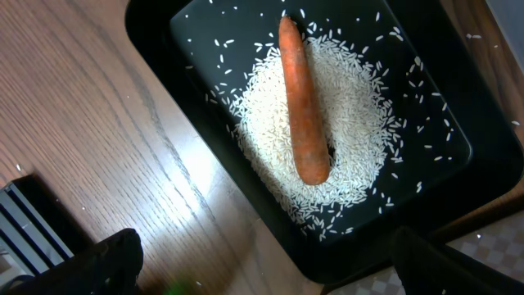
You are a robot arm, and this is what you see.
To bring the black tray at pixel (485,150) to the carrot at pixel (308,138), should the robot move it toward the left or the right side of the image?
Left.
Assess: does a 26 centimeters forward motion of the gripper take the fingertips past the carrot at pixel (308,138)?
Yes.
